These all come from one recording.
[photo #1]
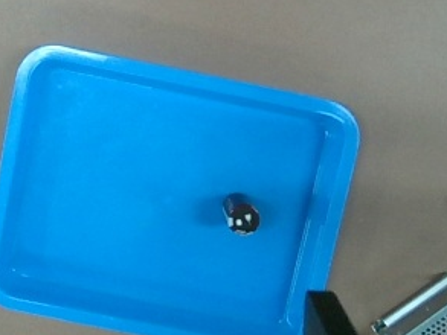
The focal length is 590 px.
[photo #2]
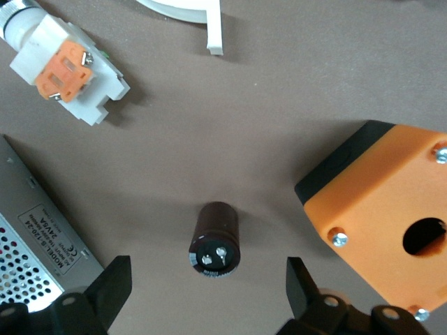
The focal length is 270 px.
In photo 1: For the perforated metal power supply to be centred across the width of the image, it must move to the left.
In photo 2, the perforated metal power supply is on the left.
